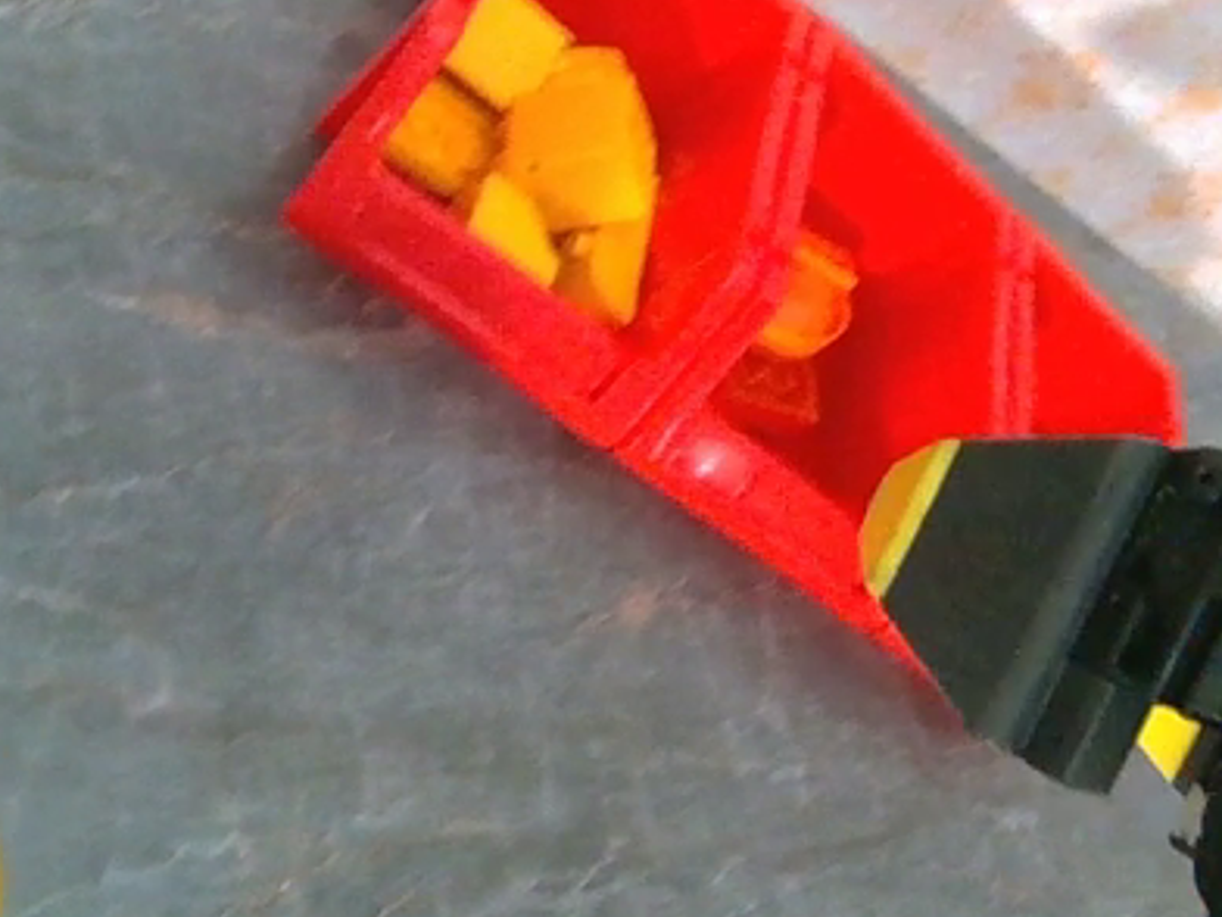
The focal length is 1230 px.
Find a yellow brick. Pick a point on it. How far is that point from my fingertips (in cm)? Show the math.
Where the fingertips would meet: pixel (589, 828), depth ≈ 9.4 cm
Yellow brick: pixel (509, 45), depth ≈ 38.9 cm
Forward = object depth − fingertip depth = 38.9 − 9.4 = 29.5 cm
Right of the fingertips ≈ -2.2 cm
Down from the fingertips ≈ -13.9 cm
Total distance = √(forward² + right² + down²) = √(29.5² + (-2.2)² + (-13.9)²) = 32.7 cm
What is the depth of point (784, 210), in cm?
38.1
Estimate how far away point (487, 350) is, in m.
0.35
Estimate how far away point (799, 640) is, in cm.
43.5
